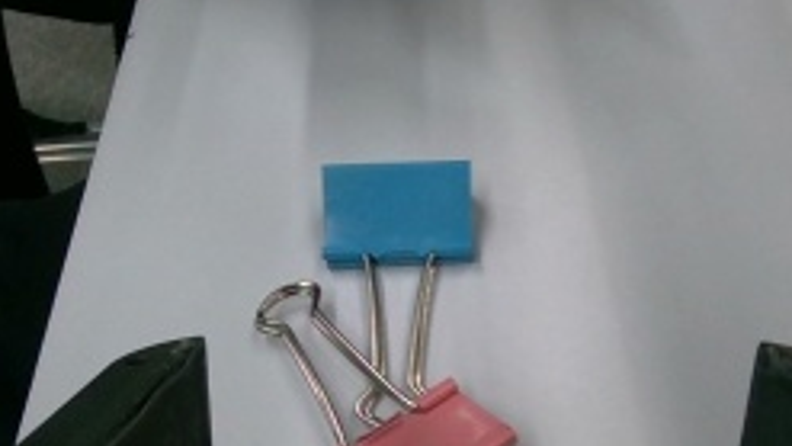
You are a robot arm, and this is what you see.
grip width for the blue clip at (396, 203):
27 millimetres
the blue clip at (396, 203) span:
39 millimetres
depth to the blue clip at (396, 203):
190 millimetres
